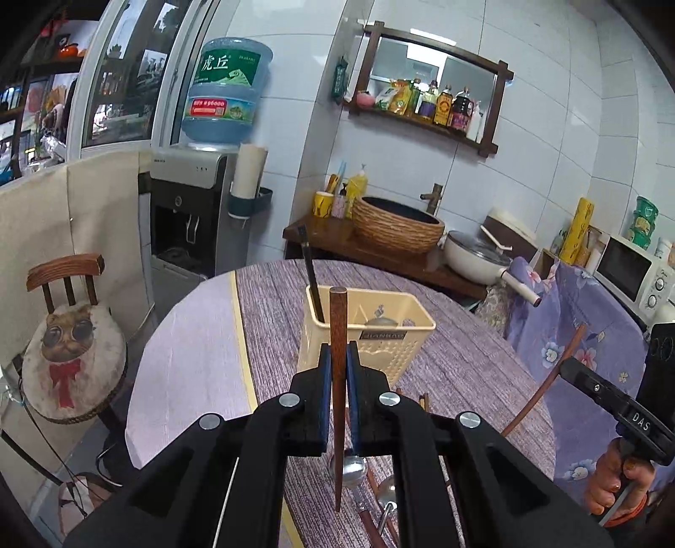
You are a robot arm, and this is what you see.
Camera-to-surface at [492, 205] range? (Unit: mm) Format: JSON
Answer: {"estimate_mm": 1112}
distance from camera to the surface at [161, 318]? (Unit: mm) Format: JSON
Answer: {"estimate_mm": 934}
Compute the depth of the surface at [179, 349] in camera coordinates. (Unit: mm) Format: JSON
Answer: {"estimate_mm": 329}
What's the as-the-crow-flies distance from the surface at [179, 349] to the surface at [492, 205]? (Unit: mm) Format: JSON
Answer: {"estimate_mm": 1386}
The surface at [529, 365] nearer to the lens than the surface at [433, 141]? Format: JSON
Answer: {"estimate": true}
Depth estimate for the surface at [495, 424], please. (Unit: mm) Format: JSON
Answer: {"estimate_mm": 332}
